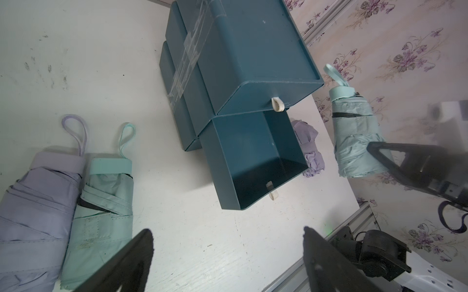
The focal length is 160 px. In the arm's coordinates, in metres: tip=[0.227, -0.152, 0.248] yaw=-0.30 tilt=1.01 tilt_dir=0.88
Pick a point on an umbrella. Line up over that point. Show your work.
Umbrella: pixel (103, 219)
Spot straight below the gripper: (159, 229)
Offset right in the image ≈ -0.080 m
Offset up in the image ≈ 0.013 m
Image right, in the arm's axes = (cos(yaw), sin(yaw)) = (cos(-0.30), sin(-0.30)) = (0.955, -0.296)
Image up, in the arm's axes = (-sin(yaw), cos(yaw)) = (0.296, 0.955)
Move = offset right · image right + offset up · image up = -0.080 · (0.955, -0.296) + 0.013 · (0.296, 0.955) = (-0.073, 0.036) m
Goal = tip + move = (0.227, -0.152) + (-0.073, 0.036) = (0.154, -0.116) m
Length of the move = √((-0.073)² + 0.036²) = 0.081 m
Lined up already (within 0.02 m)? 0.081 ≥ 0.02, so no
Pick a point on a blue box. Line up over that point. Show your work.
Blue box: pixel (256, 63)
Spot straight below the gripper: (159, 229)
Offset right in the image ≈ 0.042 m
Offset up in the image ≈ 0.171 m
Image right, in the arm's axes = (cos(yaw), sin(yaw)) = (cos(-0.30), sin(-0.30)) = (0.955, -0.296)
Image up, in the arm's axes = (-sin(yaw), cos(yaw)) = (0.296, 0.955)
Move = offset right · image right + offset up · image up = 0.042 · (0.955, -0.296) + 0.171 · (0.296, 0.955) = (0.091, 0.151) m
Goal = tip + move = (0.227, -0.152) + (0.091, 0.151) = (0.318, -0.001) m
Length of the move = √(0.091² + 0.151²) = 0.176 m
Lined up already (within 0.02 m)? 0.176 ≥ 0.02, so no
